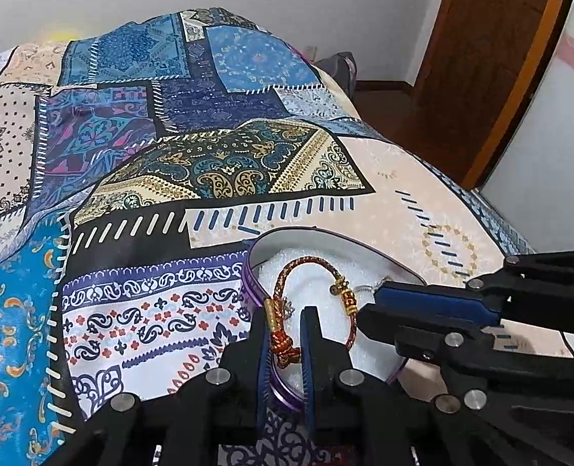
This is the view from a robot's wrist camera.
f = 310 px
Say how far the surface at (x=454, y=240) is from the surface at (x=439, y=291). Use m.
roughly 0.138 m
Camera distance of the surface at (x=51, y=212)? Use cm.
21.2 cm.
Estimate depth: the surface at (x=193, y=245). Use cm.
Maybe 18.3 cm.
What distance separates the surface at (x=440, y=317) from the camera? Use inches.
I'd say 4.2 in.
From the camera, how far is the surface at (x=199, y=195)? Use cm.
Somewhere near 19.9 cm.
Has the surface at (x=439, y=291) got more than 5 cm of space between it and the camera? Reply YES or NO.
YES
